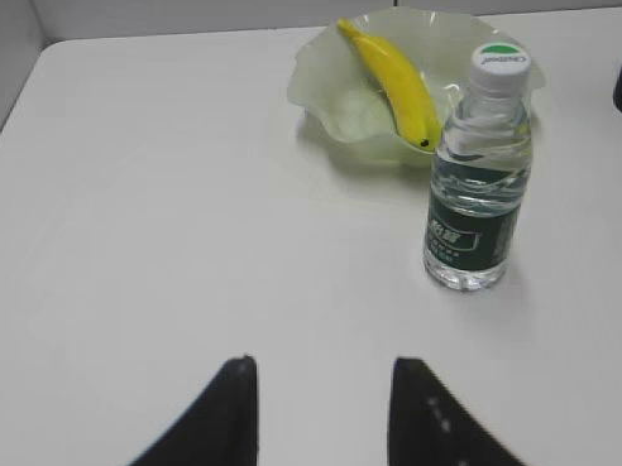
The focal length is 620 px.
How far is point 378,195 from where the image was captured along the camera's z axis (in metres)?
0.51

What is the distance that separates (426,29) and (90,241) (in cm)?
37.5

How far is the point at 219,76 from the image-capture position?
64.4 cm

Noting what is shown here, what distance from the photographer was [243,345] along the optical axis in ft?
1.36

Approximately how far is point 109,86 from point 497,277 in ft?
1.42

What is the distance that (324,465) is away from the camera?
35.7 centimetres

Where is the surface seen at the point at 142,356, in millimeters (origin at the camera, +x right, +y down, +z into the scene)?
(-112, 82, 412)

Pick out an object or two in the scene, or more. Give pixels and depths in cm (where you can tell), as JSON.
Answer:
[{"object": "pale green wavy plate", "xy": [321, 76], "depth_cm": 58.6}, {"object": "water bottle", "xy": [481, 172]}, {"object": "yellow banana", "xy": [390, 71], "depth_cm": 56.3}]

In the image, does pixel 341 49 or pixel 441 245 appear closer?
pixel 441 245

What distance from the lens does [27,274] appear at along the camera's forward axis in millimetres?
466

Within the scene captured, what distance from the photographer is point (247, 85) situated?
63.1 centimetres

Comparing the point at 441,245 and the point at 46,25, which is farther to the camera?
the point at 46,25

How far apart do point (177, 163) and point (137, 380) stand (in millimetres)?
216

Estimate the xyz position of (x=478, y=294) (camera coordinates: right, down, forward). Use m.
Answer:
(0.117, 0.043, 0.437)

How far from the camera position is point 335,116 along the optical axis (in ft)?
1.92

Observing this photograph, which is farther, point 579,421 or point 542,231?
point 542,231

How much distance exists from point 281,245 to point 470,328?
0.15 m

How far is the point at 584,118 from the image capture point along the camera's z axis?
22.51 inches
